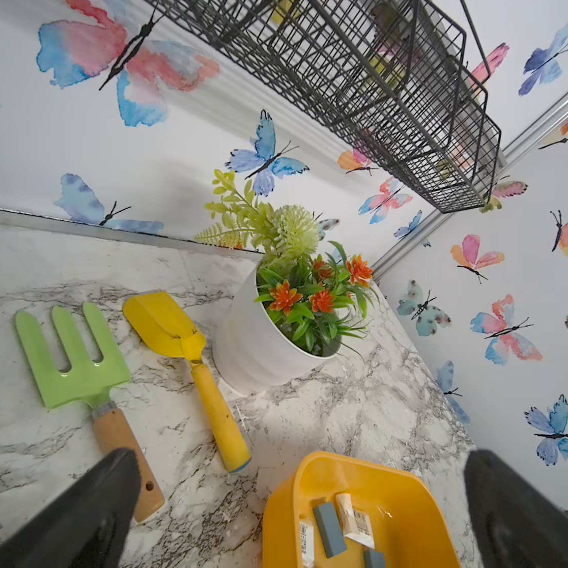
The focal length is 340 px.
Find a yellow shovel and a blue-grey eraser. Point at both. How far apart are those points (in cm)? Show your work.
Yellow shovel: pixel (157, 316), depth ≈ 36.4 cm
Blue-grey eraser: pixel (327, 520), depth ≈ 37.2 cm
Gap in the image plane ≈ 27.5 cm
Depth gap = 37.2 - 36.4 = 0.8 cm
Total distance = sqrt(gap in the image plane^2 + depth gap^2) = sqrt(27.5^2 + 0.8^2) = 27.5 cm
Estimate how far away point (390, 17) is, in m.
0.383
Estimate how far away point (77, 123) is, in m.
0.339
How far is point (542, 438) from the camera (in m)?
0.745
